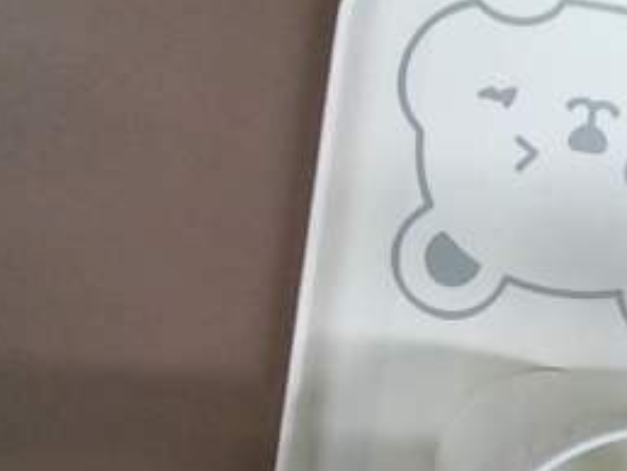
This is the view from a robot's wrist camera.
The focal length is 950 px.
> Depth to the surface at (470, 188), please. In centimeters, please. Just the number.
24.5
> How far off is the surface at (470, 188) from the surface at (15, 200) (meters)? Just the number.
0.116
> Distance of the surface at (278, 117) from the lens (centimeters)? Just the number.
24.5
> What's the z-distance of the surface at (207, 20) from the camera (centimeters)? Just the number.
24.3
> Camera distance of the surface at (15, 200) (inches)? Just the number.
9.7
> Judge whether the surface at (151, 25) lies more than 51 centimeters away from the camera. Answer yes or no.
No
